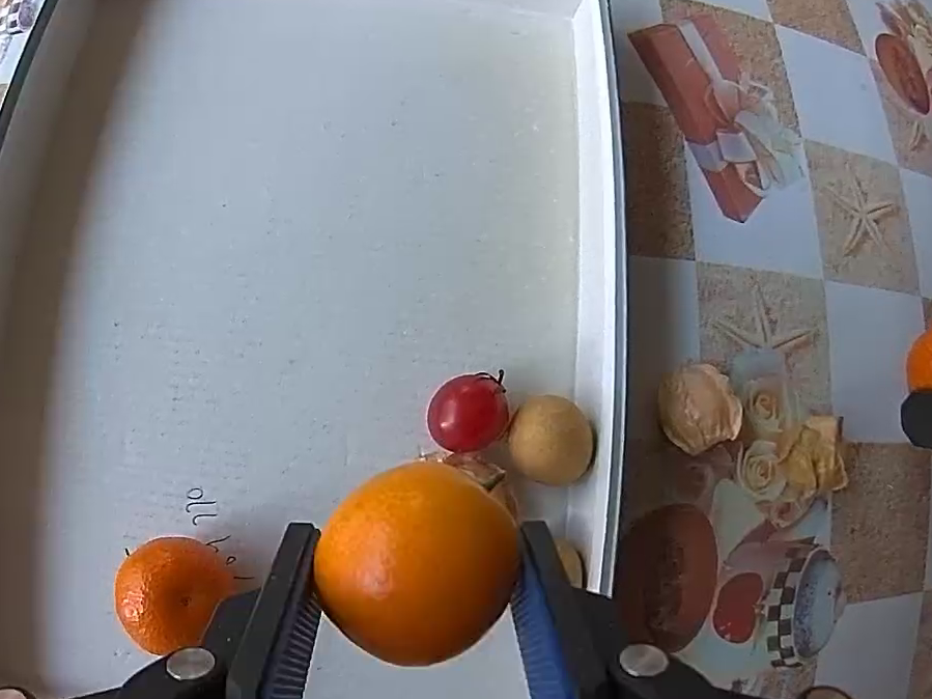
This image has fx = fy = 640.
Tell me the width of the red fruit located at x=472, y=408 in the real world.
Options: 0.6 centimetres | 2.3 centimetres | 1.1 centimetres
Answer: 2.3 centimetres
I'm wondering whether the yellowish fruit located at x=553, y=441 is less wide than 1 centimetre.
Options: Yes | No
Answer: No
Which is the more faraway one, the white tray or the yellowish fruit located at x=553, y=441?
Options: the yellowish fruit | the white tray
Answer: the white tray
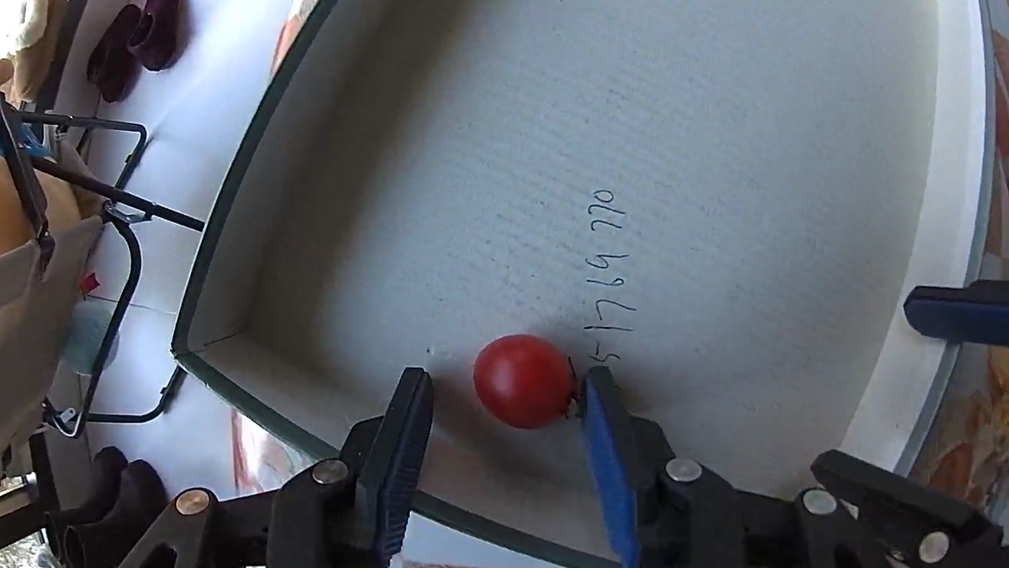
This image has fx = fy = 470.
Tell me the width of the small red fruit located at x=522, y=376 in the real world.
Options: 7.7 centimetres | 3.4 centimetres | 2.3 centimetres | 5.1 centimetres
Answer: 2.3 centimetres
